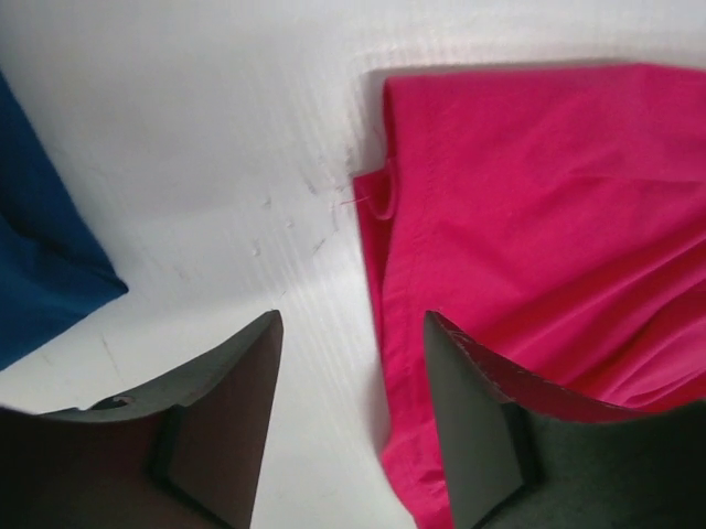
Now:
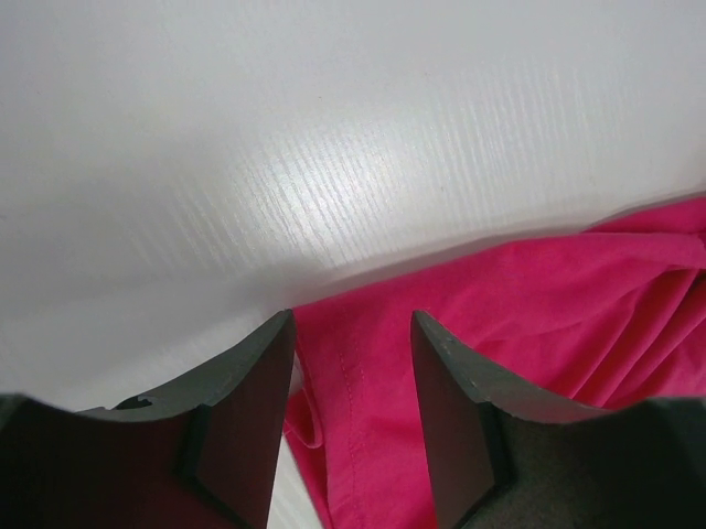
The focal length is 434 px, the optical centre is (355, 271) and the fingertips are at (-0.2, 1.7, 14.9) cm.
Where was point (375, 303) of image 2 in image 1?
[474, 93]
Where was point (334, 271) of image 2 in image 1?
[438, 48]
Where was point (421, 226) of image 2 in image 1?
[545, 19]
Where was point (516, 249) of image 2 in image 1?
[648, 73]
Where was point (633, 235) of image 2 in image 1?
out of view
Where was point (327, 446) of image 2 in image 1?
[396, 221]
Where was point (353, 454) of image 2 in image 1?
[417, 244]
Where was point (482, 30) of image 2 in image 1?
out of view
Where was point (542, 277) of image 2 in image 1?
[667, 114]
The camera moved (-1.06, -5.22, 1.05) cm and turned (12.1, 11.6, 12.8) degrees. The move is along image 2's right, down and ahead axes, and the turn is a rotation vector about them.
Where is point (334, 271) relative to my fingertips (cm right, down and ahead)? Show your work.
Same point in image 1: (438, 48)
Lens distortion: small
Without the rotation = (438, 48) rotated by (-12.1, -11.6, -12.8) degrees = (309, 153)
Shift in y = 153 - 271 = -118 px
Pixels from centre = 153 - 271 = -118 px
Depth = (focal length * move down - pixels from centre * move ahead) / shift = (434 * (-5.22) - (-118) * 1.05) / (-118) = (-2265.48 - (-123.9)) / (-118) = -2141.58 / (-118) = 18.1 cm
Right of the camera = (x - centre x) * depth / focal length = (334 - 355) * 18.1 / 434 = -0.9 cm
Down from the camera = (y - centre y) * depth / focal length = (271 - 271) * 18.1 / 434 = 0.0 cm
From the fingertips = (right, down, depth) - fingertips = (-0.9, 0.0, 18.1) - (-0.2, 1.7, 14.9) = (-0.7, -1.7, 3.2) cm
Between the fingers? no
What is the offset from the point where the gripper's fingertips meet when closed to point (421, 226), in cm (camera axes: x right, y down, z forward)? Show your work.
Same point in image 1: (545, 19)
Lens distortion: small
Without the rotation = (545, 19) rotated by (-12.1, -11.6, -12.8) degrees = (394, 117)
Shift in y = 117 - 226 = -109 px
Pixels from centre = 117 - 271 = -154 px
Depth = (focal length * move down - pixels from centre * move ahead) / shift = (434 * (-5.22) - (-154) * 1.05) / (-109) = (-2265.48 - (-161.7)) / (-109) = -2103.78 / (-109) = 19.3 cm
Right of the camera = (x - centre x) * depth / focal length = (421 - 355) * 19.3 / 434 = 2.9 cm
Down from the camera = (y - centre y) * depth / focal length = (226 - 271) * 19.3 / 434 = -2.0 cm
From the fingertips = (right, down, depth) - fingertips = (2.9, -2.0, 19.3) - (-0.2, 1.7, 14.9) = (3.1, -3.7, 4.4) cm
Between the fingers? no
